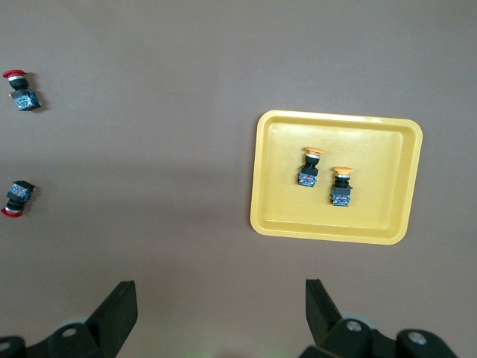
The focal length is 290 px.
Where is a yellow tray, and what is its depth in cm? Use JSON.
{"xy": [372, 149], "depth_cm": 61.0}
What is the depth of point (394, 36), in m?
0.571
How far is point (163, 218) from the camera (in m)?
0.653
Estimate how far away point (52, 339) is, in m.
0.100
